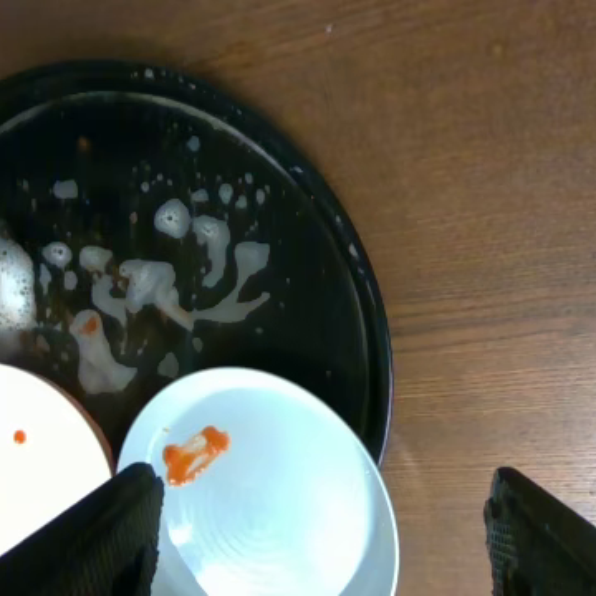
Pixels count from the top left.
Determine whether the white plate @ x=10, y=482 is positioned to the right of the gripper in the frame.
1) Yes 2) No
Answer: 2
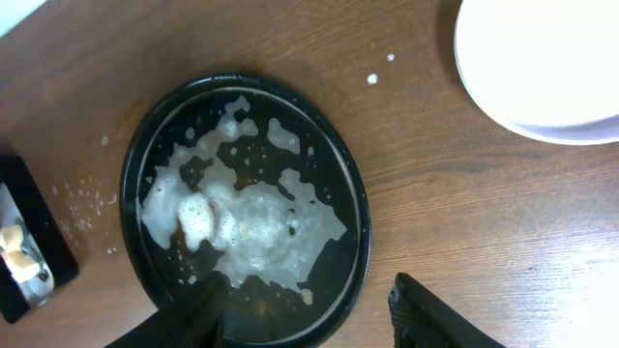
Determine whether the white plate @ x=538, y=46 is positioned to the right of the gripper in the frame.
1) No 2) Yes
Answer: 2
